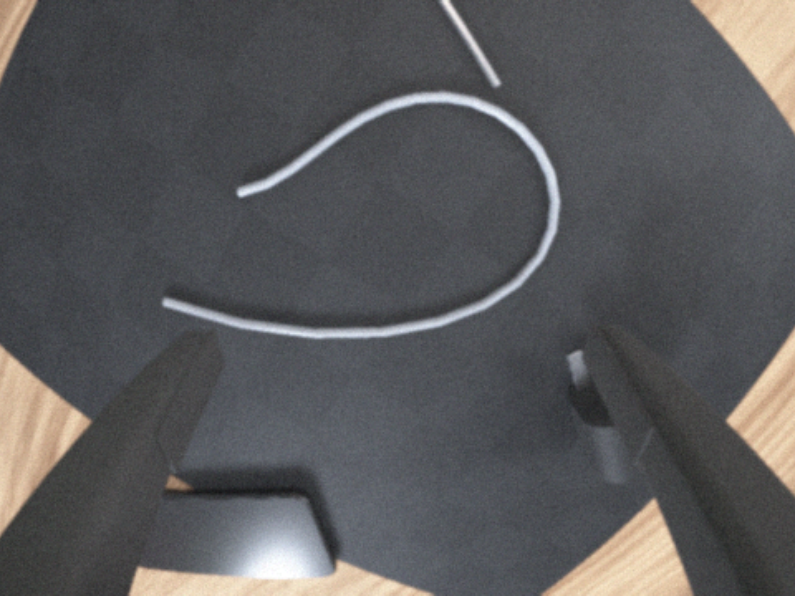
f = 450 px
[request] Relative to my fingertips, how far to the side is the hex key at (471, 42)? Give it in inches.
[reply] right: 1.1
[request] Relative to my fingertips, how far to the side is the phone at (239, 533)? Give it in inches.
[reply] left: 3.8
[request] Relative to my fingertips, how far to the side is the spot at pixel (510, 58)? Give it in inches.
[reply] right: 1.7
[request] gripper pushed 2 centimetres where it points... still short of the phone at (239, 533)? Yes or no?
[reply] yes
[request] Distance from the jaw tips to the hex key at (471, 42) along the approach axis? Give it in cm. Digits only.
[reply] 8.9
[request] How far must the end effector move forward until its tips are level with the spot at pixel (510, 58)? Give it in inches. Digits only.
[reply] 3.6
